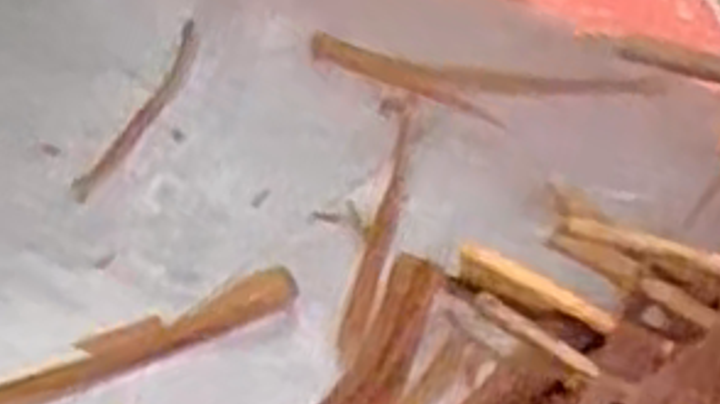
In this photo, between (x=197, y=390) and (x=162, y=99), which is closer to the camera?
(x=197, y=390)

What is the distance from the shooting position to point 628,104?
1220 millimetres

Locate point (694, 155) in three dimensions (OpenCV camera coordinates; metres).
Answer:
(0.268, -0.038, 1.205)

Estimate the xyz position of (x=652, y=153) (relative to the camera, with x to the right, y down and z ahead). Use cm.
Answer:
(23.3, -4.0, 119.4)

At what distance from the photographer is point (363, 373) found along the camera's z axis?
0.990m

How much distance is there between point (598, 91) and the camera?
4.041 ft

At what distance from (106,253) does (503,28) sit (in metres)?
0.431

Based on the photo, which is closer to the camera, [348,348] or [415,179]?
[348,348]

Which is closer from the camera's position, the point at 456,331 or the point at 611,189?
the point at 456,331

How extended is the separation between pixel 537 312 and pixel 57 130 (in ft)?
1.342

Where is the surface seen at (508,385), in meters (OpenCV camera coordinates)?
(0.098, 0.122, 0.991)

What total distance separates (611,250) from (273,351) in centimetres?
23.6

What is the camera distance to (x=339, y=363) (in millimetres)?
996

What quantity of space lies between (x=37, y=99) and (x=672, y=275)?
52.4cm

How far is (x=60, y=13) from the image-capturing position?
50.43 inches

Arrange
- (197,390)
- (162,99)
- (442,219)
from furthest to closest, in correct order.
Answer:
(162,99) > (442,219) > (197,390)

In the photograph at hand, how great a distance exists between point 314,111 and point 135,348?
0.298 metres

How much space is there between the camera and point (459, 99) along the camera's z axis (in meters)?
1.217

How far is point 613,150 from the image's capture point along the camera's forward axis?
3.873 feet

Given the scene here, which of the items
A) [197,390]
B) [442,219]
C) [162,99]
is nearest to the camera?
[197,390]

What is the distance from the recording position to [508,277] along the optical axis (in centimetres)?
106.5

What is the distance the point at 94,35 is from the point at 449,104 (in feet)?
1.036

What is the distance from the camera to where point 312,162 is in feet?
3.809
